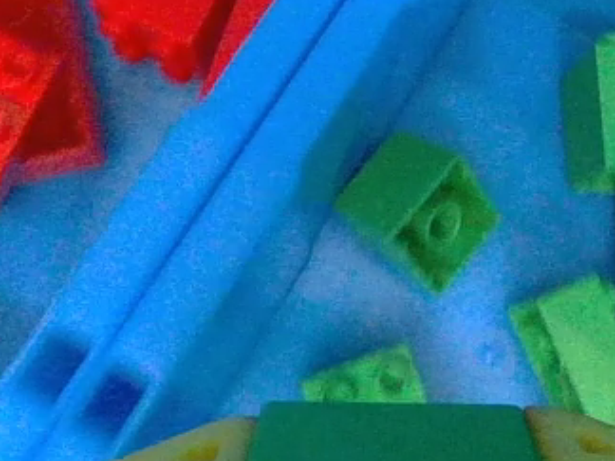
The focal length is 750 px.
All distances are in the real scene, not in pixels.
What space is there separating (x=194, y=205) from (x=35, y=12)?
0.129 m

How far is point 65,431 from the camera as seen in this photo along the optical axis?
118 millimetres

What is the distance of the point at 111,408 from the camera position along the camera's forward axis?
12.0 centimetres

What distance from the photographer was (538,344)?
0.716 ft

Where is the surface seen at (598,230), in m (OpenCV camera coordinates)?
(0.093, 0.000, 0.231)

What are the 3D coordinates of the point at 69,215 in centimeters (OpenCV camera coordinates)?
(-7.1, -0.5, 23.3)

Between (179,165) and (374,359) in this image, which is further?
(374,359)

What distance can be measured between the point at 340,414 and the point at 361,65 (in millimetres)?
65

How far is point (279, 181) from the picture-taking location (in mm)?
124

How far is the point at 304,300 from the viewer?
0.749ft

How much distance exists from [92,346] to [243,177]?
0.035 metres

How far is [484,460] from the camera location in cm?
7.5

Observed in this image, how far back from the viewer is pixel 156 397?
0.121 m

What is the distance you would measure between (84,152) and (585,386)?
0.500 ft

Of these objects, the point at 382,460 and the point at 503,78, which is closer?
the point at 382,460

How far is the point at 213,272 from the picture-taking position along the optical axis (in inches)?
4.79

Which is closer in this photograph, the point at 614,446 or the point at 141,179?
the point at 614,446
